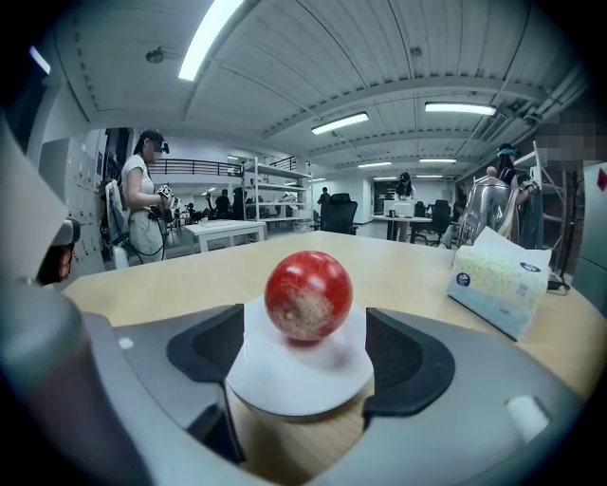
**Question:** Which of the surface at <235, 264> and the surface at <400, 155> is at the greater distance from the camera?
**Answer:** the surface at <400, 155>

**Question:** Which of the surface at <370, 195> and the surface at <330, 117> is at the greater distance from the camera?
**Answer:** the surface at <370, 195>

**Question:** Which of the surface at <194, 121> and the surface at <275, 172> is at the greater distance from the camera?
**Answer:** the surface at <275, 172>

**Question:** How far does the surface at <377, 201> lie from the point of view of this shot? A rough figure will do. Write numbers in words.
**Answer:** four hundred ninety-eight centimetres

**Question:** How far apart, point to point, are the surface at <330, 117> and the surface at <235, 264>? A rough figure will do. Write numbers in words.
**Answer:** three hundred forty-one centimetres

